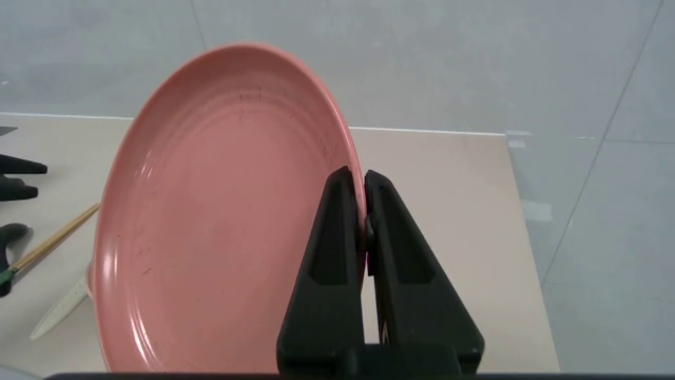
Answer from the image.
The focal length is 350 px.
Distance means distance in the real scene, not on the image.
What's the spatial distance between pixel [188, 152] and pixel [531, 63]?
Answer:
approx. 58.2 centimetres
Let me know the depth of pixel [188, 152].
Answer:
approx. 17.5 centimetres
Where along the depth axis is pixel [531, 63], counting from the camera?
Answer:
approx. 55.3 centimetres
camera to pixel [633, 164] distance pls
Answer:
approx. 60.9 centimetres
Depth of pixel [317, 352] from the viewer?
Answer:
approx. 6.3 centimetres
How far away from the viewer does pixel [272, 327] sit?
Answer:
approx. 14.3 centimetres
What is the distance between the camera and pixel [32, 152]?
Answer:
approx. 80.1 centimetres
